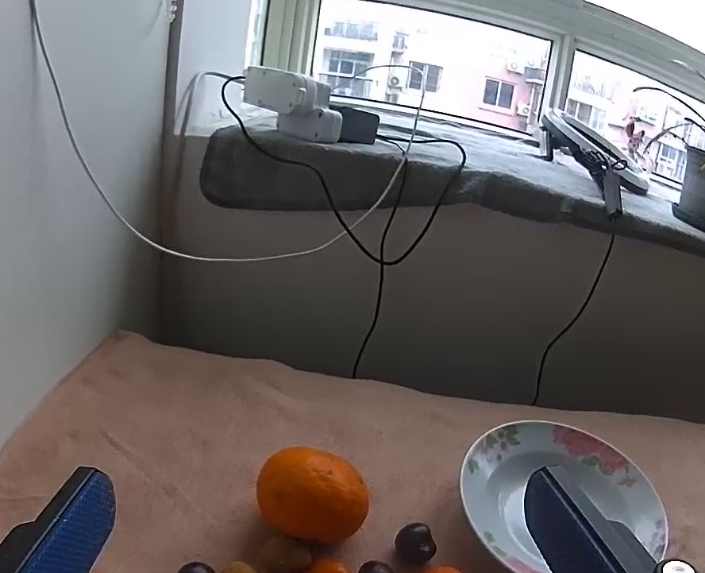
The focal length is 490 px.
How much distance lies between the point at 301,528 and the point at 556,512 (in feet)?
0.695

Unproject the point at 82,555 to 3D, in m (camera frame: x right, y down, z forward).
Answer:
(-0.057, 0.056, 0.080)

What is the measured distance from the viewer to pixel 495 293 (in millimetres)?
562

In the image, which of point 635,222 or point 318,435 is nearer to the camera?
point 318,435

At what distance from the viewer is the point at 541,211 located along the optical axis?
0.528 metres

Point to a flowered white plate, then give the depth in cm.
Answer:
[498,476], 34.7 cm

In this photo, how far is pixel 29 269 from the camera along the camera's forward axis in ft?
1.014

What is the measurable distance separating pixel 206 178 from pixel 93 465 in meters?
0.341

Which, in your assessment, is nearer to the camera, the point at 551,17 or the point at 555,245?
the point at 555,245

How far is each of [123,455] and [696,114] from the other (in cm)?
85.2

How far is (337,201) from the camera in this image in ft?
1.758

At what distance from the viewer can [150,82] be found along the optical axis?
0.457 m

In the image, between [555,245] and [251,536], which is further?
[555,245]

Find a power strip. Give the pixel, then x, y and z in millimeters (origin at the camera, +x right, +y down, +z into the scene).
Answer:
[295, 102], at (-61, -207, 520)

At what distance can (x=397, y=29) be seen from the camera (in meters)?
1.167

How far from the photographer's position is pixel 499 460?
357 mm

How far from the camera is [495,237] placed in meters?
0.540

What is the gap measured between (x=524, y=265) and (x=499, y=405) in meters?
0.178

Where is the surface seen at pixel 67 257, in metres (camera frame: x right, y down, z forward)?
(-0.241, -0.029, 0.364)
